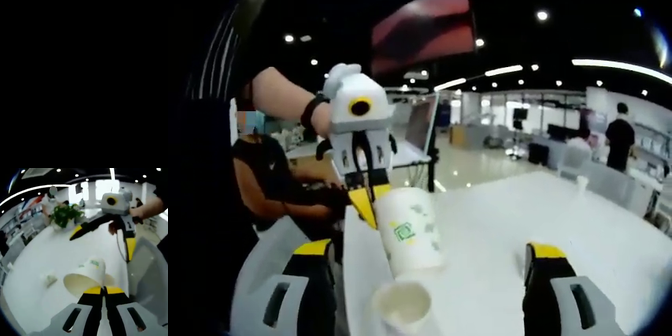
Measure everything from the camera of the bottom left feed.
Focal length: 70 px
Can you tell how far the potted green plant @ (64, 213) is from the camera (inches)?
25.5 in
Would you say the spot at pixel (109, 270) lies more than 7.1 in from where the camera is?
yes
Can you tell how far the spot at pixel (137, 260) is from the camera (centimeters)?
31.9 cm
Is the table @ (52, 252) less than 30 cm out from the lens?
no
